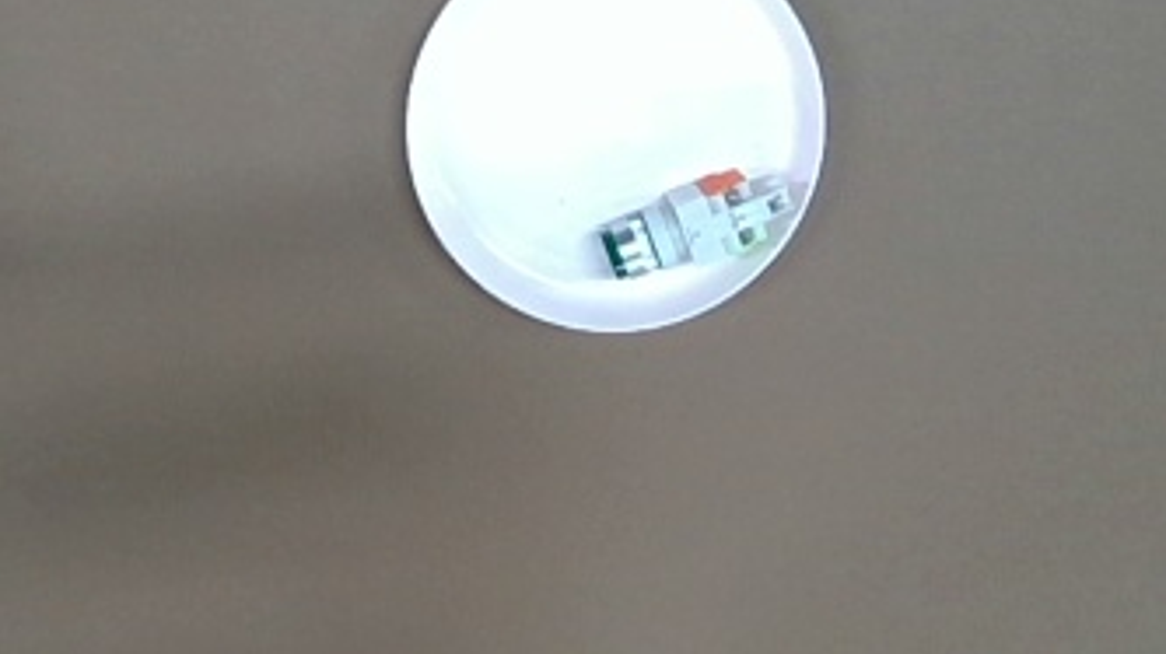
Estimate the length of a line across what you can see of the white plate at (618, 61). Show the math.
Real span ≈ 18.6 cm
Opposite edges: (407, 124), (824, 124)
Span in pixels = 824 − 407 = 417 px
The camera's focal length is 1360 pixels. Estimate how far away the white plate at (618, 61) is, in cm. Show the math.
Distance = focal length × real span / span in pixels = 1360 × 18.6 / 417 = 60.7 cm
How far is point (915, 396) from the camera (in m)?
0.64
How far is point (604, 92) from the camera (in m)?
0.61
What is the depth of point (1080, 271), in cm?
62.2
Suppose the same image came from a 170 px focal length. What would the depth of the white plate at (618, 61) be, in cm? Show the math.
Distance = focal length × real span / span in pixels = 170 × 18.6 / 417 = 7.6 cm
